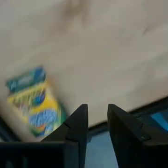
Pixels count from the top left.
Input: distance from fingertips to the yellow-green crayon box at column 32, row 105 (centimetres)?
Output: 17.2 centimetres, roughly.
